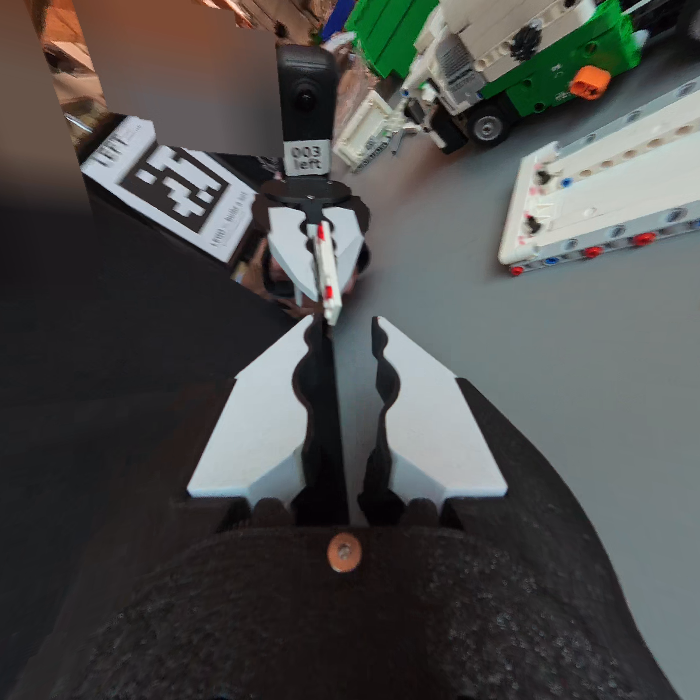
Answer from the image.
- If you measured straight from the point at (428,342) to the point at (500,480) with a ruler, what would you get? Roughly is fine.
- 5 in
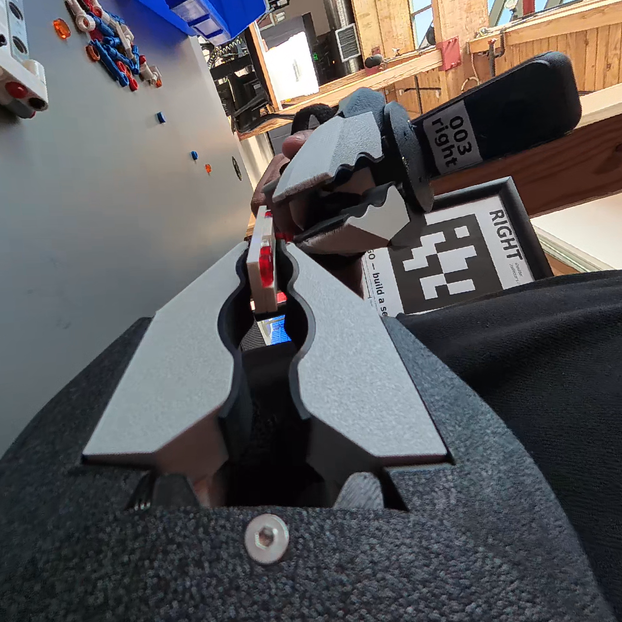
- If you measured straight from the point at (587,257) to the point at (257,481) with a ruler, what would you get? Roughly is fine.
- 120 in
